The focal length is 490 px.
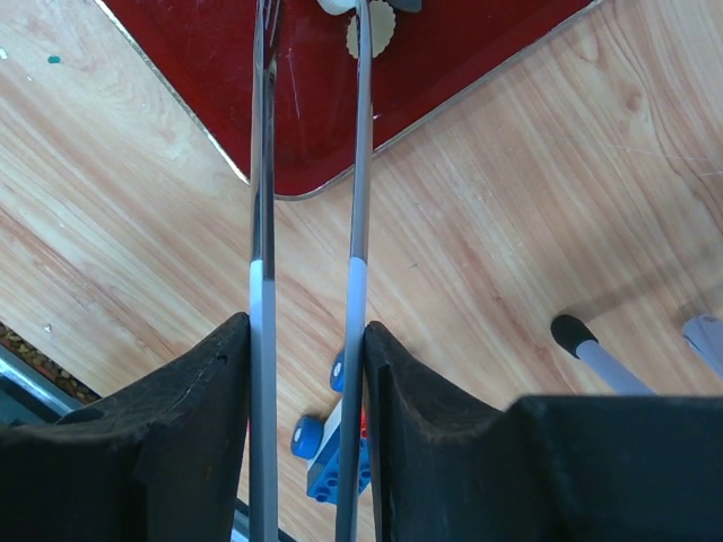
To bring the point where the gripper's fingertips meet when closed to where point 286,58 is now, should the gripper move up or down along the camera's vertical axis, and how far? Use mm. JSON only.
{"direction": "up", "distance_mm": 120}

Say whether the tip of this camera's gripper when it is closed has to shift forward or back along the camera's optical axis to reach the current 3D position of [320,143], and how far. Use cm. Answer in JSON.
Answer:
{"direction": "forward", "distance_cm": 10.2}

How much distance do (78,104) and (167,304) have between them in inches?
4.84

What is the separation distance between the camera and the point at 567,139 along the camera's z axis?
26.3 centimetres

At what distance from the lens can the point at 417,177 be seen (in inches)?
10.53

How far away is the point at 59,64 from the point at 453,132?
0.660 feet

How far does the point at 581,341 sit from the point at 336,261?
153 millimetres

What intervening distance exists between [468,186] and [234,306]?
0.16 meters

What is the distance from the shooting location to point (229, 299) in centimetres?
29.5

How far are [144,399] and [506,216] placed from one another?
24.0 cm

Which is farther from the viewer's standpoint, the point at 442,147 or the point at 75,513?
the point at 442,147

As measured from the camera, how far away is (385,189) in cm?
26.9

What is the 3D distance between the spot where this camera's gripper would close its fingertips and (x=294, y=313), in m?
0.16

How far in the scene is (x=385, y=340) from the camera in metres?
0.12

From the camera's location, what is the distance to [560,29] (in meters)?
0.23

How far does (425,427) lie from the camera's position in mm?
66

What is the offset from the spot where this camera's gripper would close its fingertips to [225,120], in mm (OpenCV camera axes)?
(-52, -94, 92)

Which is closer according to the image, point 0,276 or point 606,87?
point 606,87

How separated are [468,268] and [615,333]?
0.373ft

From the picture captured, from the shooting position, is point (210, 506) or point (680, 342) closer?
point (210, 506)

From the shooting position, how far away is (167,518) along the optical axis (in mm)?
68

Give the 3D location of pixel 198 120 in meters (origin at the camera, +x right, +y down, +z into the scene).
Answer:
(-0.078, -0.072, 0.224)

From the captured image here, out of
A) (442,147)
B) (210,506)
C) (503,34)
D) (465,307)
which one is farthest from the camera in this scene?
(465,307)

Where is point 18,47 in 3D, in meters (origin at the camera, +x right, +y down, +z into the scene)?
(-0.166, -0.108, 0.221)

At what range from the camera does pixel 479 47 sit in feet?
0.77

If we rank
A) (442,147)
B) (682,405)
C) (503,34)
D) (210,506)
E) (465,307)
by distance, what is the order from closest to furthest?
(682,405), (210,506), (503,34), (442,147), (465,307)

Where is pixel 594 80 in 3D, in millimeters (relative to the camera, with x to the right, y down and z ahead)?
(117, -96, 250)
